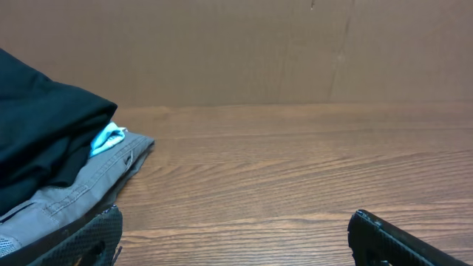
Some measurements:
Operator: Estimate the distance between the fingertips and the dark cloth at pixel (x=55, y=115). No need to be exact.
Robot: 29 cm
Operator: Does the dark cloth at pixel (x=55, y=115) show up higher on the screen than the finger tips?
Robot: yes
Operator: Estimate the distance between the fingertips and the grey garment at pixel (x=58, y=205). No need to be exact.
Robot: 22 cm
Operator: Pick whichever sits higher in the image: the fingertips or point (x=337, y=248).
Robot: the fingertips
